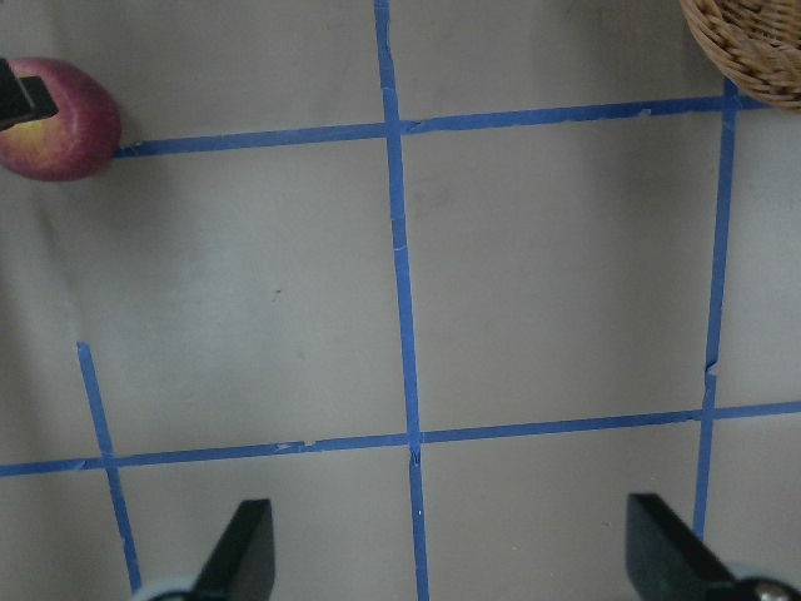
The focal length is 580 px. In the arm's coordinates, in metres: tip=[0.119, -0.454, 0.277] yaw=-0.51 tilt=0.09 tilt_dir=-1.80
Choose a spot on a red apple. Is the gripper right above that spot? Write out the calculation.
Red apple: pixel (65, 147)
Where the gripper would land: (412, 307)
Error right in the image ≈ -0.207 m
Error up in the image ≈ 0.116 m
Image right, in the arm's axes = (cos(yaw), sin(yaw)) = (cos(-0.51), sin(-0.51)) = (0.873, -0.488)
Image up, in the arm's axes = (-sin(yaw), cos(yaw)) = (0.488, 0.873)
Move = error right × image right + error up × image up = -0.207 × (0.873, -0.488) + 0.116 × (0.488, 0.873) = (-0.124, 0.202) m
Target = tip + move = (0.119, -0.454) + (-0.124, 0.202) = (-0.005, -0.252) m
Length of the move = √((-0.124)² + 0.202²) = 0.237 m
Lined up (within 0.02 m)? 0.237 ≥ 0.02, so no
